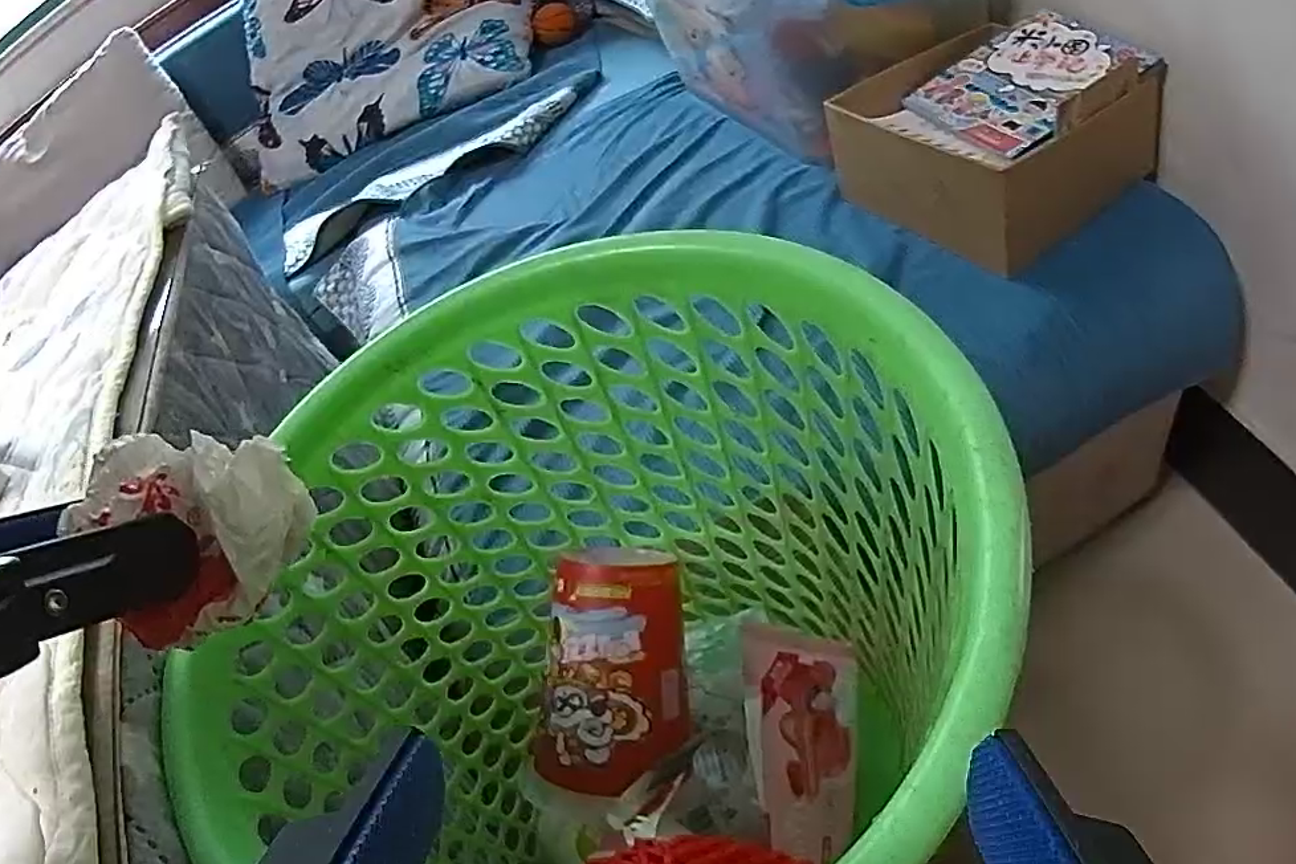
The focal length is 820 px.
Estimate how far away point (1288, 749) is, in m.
0.66
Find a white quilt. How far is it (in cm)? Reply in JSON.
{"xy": [69, 317], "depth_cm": 37.7}
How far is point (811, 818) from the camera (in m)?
0.34
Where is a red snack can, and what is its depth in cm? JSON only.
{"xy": [614, 695], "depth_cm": 34.4}
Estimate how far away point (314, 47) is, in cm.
120.3
